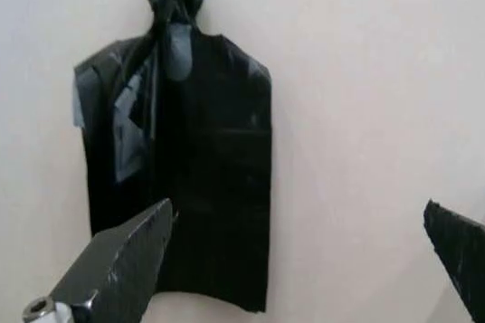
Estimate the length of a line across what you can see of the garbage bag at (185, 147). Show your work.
True size ≈ 26.7 cm
Edge pixels: (85, 147), (271, 147)
Size in the image = 271 − 85 = 186 px
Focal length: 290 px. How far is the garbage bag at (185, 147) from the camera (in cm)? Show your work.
Depth = focal length × true size ÷ size in the image = 290 × 26.7 ÷ 186 = 41.6 cm
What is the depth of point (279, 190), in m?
0.53
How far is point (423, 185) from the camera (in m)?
0.50
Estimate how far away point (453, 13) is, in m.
0.44
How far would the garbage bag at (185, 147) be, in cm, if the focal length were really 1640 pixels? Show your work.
Depth = focal length × true size ÷ size in the image = 1640 × 26.7 ÷ 186 = 235.4 cm
